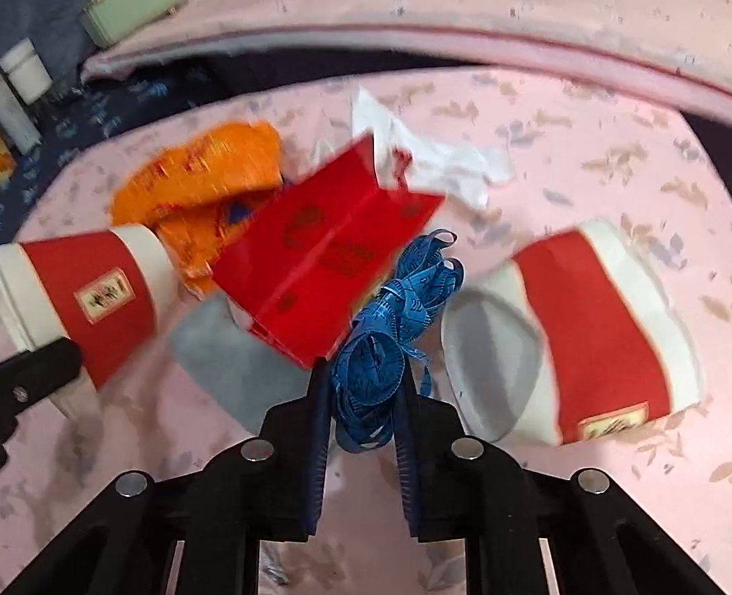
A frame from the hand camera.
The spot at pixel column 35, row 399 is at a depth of 114 mm.
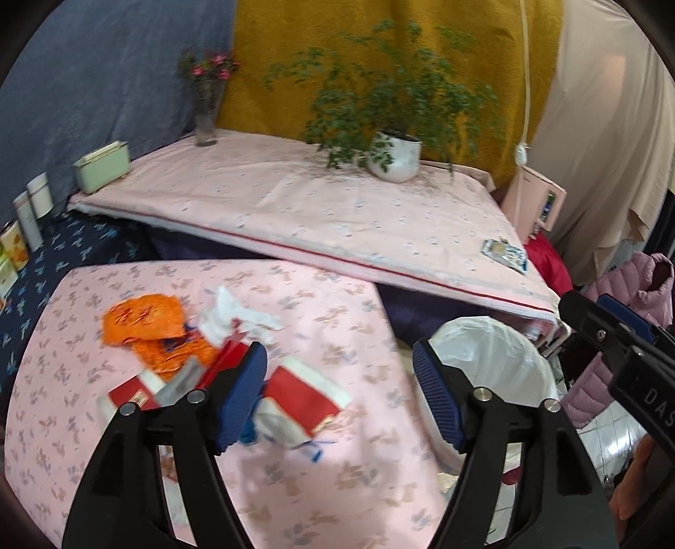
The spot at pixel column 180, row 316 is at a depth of 290 mm.
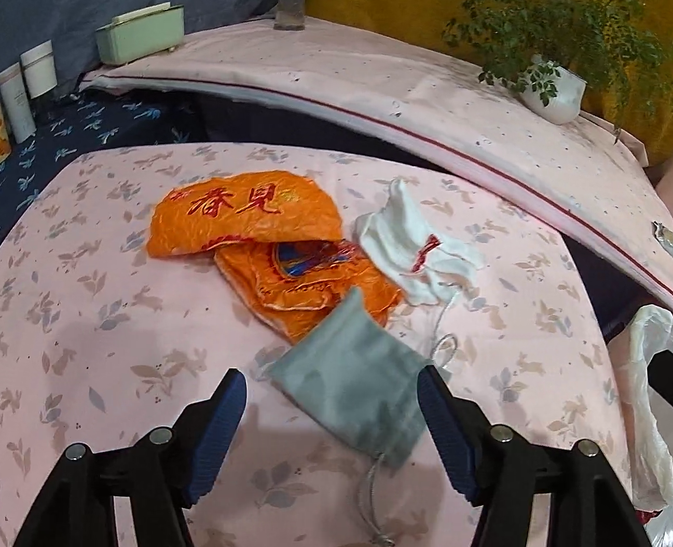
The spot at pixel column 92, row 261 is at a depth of 217 mm.
